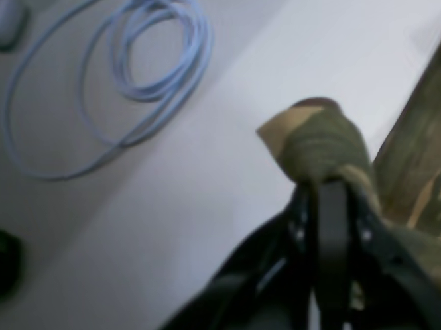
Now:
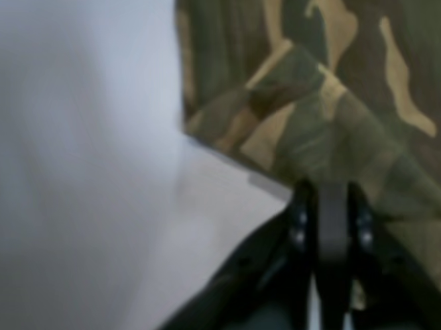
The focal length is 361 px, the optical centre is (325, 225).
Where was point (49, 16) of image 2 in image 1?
hidden
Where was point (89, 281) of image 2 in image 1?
out of view
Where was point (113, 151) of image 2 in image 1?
hidden
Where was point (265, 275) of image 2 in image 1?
on the gripper
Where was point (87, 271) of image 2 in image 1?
out of view
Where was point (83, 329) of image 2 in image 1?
out of view
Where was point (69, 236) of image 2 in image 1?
out of view
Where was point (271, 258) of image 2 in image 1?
on the gripper
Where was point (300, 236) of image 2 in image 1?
on the gripper
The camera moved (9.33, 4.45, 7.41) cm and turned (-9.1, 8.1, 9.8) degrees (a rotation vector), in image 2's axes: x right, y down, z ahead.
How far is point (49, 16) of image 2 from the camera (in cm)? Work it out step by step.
In image 1: hidden, so can't triangulate
Estimated depth ≈ 15.0 cm
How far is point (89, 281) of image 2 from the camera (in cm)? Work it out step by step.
In image 1: out of view, so can't triangulate
Estimated depth ≈ 14.9 cm
